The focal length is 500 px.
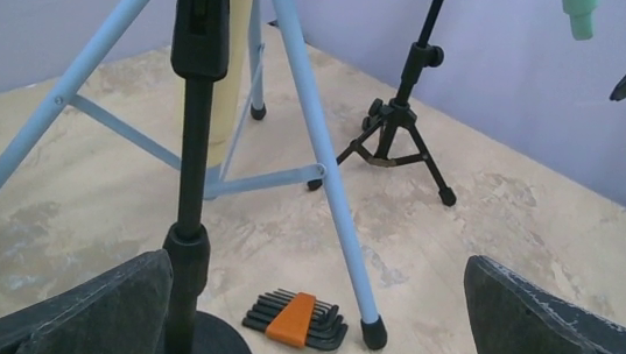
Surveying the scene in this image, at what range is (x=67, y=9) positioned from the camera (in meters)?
0.584

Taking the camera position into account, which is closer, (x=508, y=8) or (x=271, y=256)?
(x=271, y=256)

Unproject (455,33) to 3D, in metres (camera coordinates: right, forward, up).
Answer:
(0.218, 0.757, 0.219)

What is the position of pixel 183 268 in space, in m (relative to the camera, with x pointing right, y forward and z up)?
(-0.066, 0.262, -0.047)

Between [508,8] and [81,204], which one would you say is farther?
[508,8]

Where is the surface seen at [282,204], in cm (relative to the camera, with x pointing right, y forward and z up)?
(-3.0, 51.9, -2.8)

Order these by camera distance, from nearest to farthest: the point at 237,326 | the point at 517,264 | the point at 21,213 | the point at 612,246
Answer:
the point at 237,326 < the point at 21,213 < the point at 517,264 < the point at 612,246

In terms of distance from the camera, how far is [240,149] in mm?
582

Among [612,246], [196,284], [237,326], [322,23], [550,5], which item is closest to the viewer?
[196,284]

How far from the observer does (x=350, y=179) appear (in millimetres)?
574

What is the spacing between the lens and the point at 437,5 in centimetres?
47.3

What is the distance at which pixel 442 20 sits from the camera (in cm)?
76.1

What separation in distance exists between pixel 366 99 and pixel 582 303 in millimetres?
394

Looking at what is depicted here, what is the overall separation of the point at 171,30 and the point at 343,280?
46.3 centimetres

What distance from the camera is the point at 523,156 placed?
2.311 ft

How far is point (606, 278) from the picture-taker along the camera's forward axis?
0.533 m

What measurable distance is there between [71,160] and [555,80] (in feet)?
2.057

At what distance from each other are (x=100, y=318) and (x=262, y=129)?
517 millimetres

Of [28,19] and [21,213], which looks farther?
[28,19]

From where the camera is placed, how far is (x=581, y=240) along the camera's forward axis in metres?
0.576

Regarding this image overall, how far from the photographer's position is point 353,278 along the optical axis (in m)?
0.380

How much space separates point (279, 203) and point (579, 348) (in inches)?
17.58

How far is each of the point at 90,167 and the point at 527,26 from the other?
58.9 centimetres
